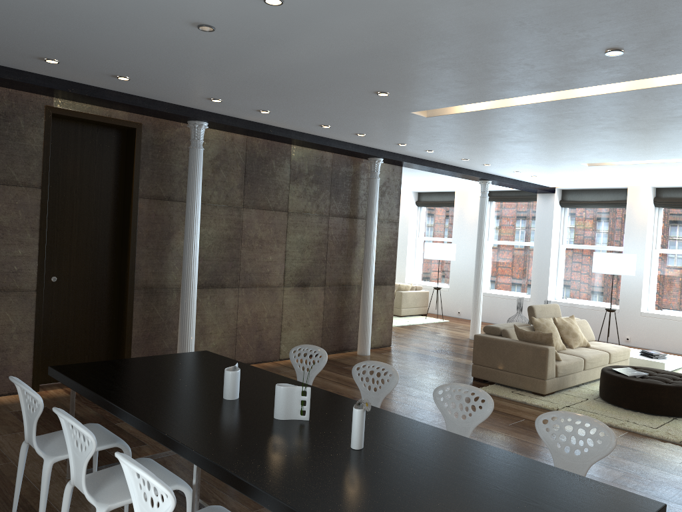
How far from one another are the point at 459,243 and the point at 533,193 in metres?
2.03

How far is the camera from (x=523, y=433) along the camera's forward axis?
544 cm

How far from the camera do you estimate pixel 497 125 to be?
6314mm

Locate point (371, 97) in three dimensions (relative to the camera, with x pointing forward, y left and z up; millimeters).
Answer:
(5411, -284, 1449)

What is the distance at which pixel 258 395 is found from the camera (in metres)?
3.51

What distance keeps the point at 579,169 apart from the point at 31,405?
840 centimetres

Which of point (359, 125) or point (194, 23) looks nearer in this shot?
point (194, 23)

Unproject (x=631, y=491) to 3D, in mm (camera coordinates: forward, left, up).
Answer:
(4267, -2095, -1696)

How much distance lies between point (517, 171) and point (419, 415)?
18.2ft

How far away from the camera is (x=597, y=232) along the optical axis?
1195cm

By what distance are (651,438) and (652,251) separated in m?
6.60

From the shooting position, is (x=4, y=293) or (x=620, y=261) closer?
(x=4, y=293)

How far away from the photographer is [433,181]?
12.2m

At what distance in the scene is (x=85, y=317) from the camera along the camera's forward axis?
6.36 m

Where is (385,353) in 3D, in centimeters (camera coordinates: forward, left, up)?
(898, -68, -147)

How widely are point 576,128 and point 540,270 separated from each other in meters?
6.63

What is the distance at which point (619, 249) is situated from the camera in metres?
11.6

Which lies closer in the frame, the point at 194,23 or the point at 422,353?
the point at 194,23

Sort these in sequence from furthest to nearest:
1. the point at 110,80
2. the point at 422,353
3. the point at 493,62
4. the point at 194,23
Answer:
1. the point at 422,353
2. the point at 110,80
3. the point at 493,62
4. the point at 194,23

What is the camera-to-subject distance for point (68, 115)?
588 centimetres

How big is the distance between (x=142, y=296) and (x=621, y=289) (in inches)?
349

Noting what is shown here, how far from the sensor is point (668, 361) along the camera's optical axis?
8696mm

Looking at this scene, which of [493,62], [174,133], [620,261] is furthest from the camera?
[620,261]
